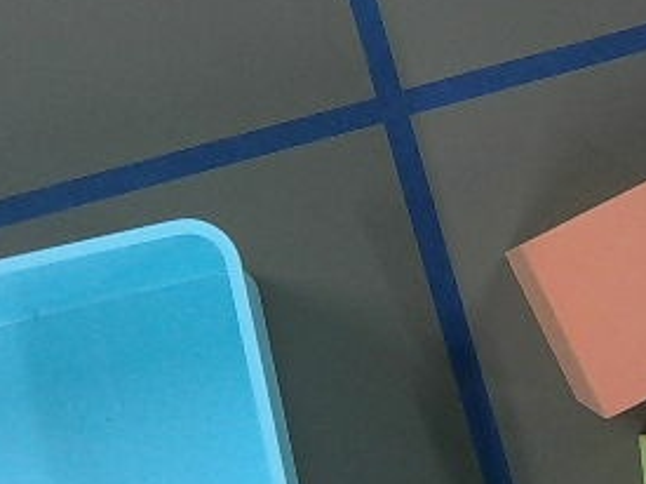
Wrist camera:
* **the surface at (466, 207) distance from viewpoint (inches):** 15.9
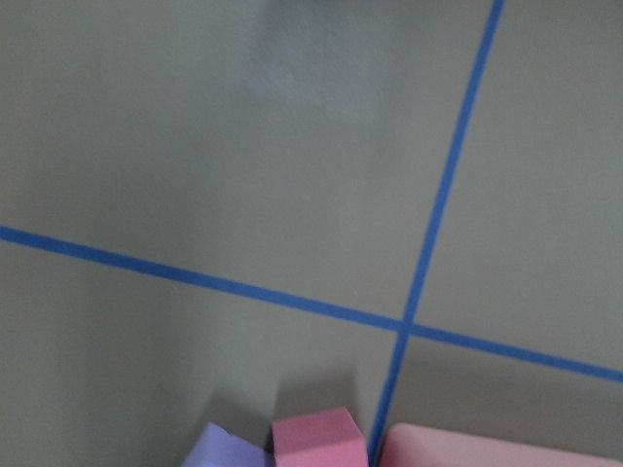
* **the surface at (435, 440) distance from viewpoint (inches):** 14.0
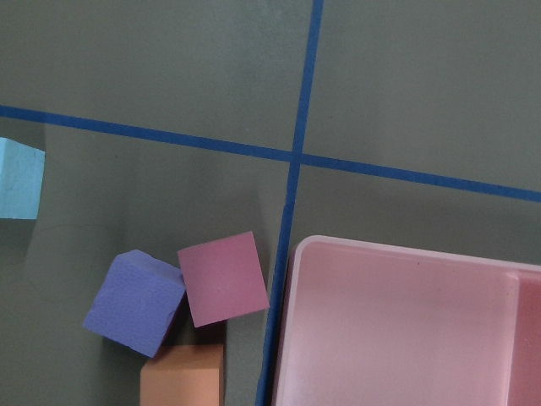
* **the surface at (351, 393) distance from viewpoint (inches):** 14.2
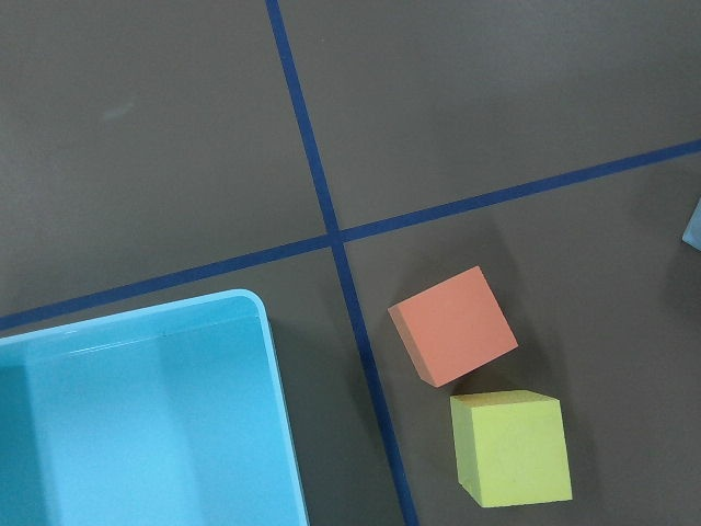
* **the surface at (111, 190) distance from viewpoint (inches):** 15.7
